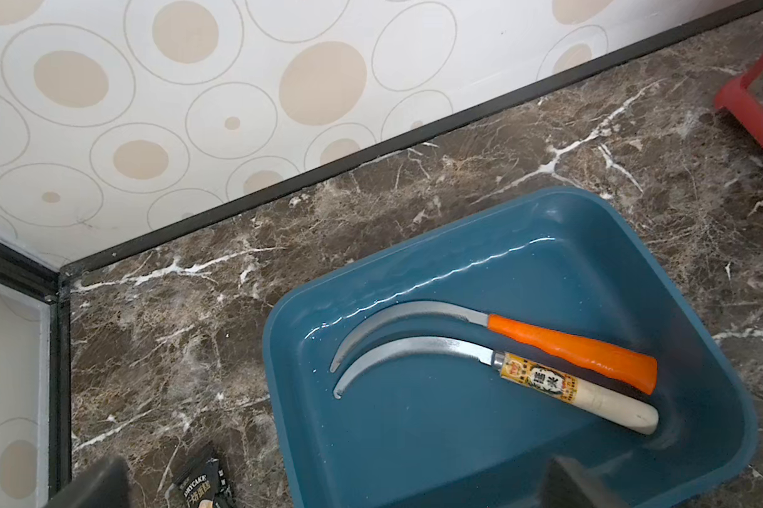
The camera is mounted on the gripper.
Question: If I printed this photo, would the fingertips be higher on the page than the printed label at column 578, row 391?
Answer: No.

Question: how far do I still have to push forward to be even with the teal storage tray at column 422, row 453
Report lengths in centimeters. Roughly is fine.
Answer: Roughly 20 centimeters.

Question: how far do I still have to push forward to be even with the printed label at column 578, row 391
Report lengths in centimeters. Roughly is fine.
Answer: Roughly 21 centimeters.

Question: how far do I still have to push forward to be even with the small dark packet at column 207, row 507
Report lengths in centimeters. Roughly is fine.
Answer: Roughly 18 centimeters.

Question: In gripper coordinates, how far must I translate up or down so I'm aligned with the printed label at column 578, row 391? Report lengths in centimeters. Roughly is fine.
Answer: The up/down move of the end effector in its own frame that lines it up with the printed label at column 578, row 391 is 19 centimeters down.

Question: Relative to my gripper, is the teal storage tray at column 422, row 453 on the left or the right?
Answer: Should be right.

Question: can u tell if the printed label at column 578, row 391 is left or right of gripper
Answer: My answer: right.

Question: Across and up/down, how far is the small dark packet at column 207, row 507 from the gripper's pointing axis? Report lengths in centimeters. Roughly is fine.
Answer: To line the gripper up with the small dark packet at column 207, row 507 in its own frame, it should move 12 centimeters to the left and 29 centimeters down.

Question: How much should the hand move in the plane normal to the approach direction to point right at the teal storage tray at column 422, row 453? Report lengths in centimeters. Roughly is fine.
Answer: In the gripper frame, pointing the fingers straight at the teal storage tray at column 422, row 453 calls for a shift of 8 centimeters to the right and 25 centimeters down.

